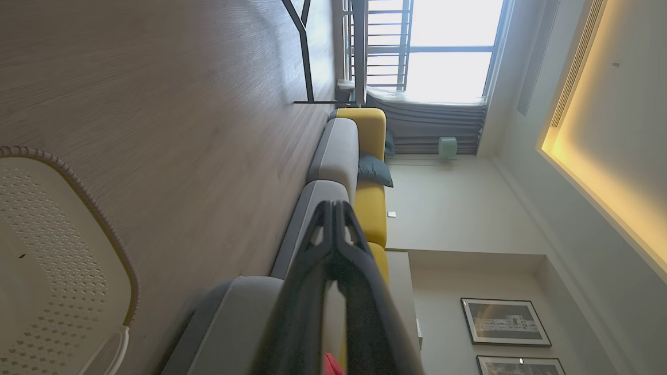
(1) Is the distance from the camera to the spot at pixel [269, 149] greater than the distance to the spot at pixel [82, 352]? Reply YES or NO.
Solution: YES
(2) camera to the spot at pixel [328, 153] distance pls
Round it.
Solution: 222 centimeters
(3) Quick one: the spot at pixel [445, 303] or the spot at pixel [158, 259], which is farther out from the camera?
Solution: The spot at pixel [445, 303]
(4) Could you figure out which of the spot at pixel [250, 232] and the spot at pixel [378, 118] is farther away?
Solution: The spot at pixel [378, 118]
(5) How much distance lies between the spot at pixel [328, 153] and the spot at pixel [250, 232], point to point? Round it.
Solution: 117 centimeters
(6) Could you tell me how far apart the spot at pixel [445, 303] and the spot at pixel [378, 118] really are? Round it.
Solution: 185 centimeters
